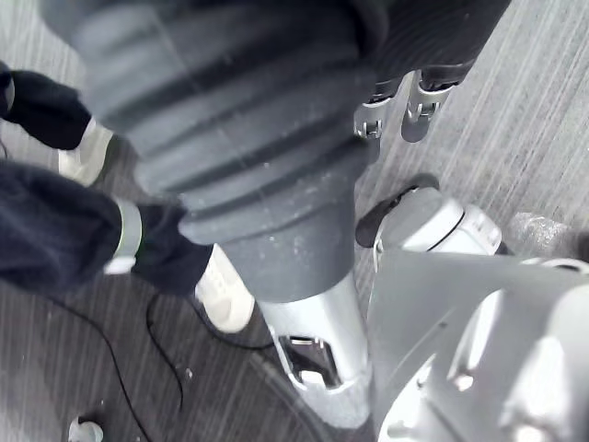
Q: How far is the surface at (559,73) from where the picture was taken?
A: 47.9 centimeters
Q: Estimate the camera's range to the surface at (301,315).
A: 6.6 centimeters
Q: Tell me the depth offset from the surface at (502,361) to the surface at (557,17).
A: 37.7 centimeters
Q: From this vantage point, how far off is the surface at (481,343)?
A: 9.8 centimeters
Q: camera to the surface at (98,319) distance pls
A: 79.0 centimeters
